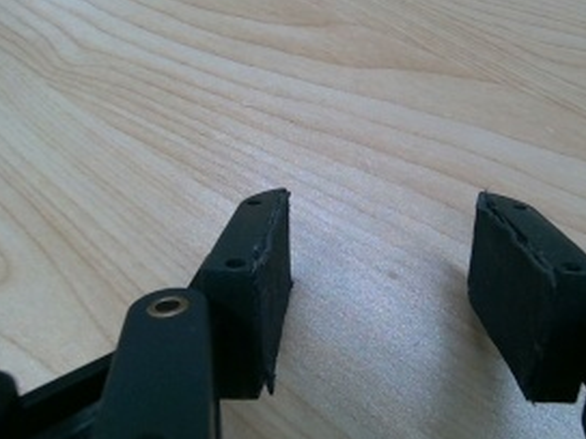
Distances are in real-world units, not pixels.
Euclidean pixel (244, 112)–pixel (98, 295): 6.6 cm
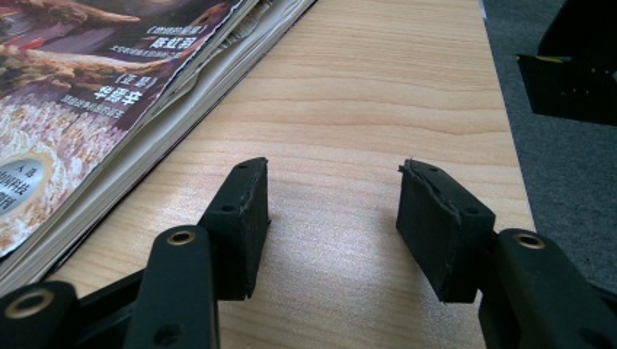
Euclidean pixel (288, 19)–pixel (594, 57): 130.7 cm
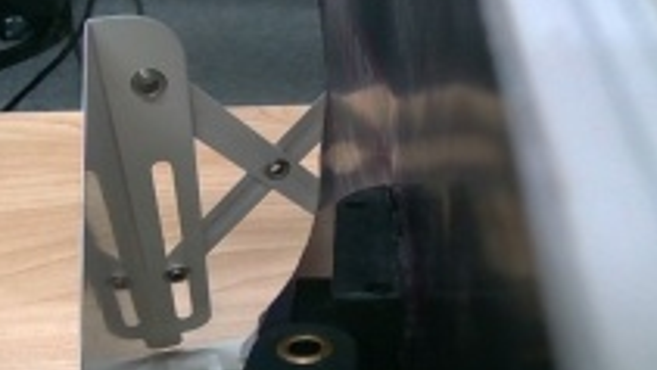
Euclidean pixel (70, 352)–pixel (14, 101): 113.6 cm
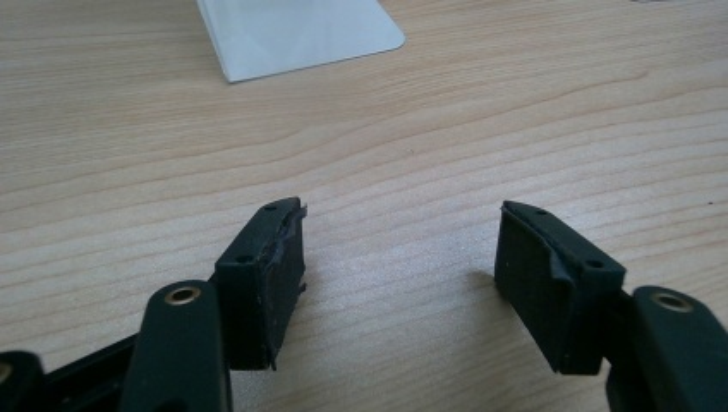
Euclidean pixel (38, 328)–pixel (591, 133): 19.0 cm
